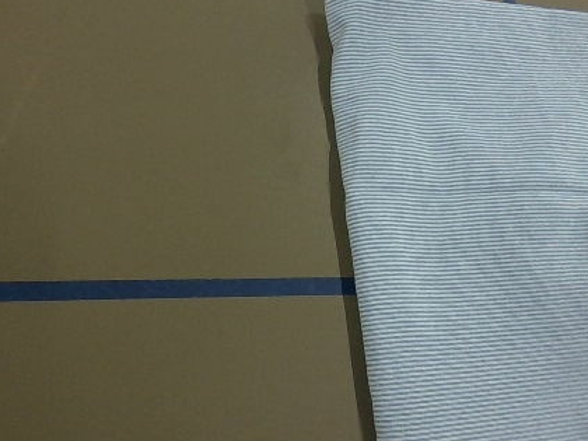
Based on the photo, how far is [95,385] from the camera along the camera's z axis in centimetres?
32.3

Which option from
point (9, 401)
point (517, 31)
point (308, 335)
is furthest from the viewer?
point (517, 31)

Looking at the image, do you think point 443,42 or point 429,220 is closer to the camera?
point 429,220

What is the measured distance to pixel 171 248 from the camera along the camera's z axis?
350 mm

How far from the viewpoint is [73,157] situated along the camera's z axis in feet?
1.141

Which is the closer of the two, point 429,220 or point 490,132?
point 429,220

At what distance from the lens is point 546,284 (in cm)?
40.0

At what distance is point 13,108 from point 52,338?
0.412ft

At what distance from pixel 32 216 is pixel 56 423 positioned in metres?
0.104

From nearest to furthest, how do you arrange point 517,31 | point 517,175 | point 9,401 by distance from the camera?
point 9,401, point 517,175, point 517,31

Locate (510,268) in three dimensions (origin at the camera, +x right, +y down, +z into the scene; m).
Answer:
(0.129, 0.028, 0.397)

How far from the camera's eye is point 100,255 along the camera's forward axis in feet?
1.112

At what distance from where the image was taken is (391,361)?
0.360 meters

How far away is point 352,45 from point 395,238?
0.408 ft

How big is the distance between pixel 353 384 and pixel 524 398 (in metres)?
0.099

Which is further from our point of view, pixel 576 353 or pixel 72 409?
pixel 576 353

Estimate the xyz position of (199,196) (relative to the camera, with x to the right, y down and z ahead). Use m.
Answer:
(-0.053, -0.013, 0.361)

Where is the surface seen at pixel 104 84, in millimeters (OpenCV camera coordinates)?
(-108, -77, 363)

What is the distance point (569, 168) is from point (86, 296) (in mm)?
308

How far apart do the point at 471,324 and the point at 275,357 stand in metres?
0.116

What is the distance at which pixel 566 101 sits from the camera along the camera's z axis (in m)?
0.442

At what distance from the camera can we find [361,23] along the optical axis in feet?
1.341

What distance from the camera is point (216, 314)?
1.141ft
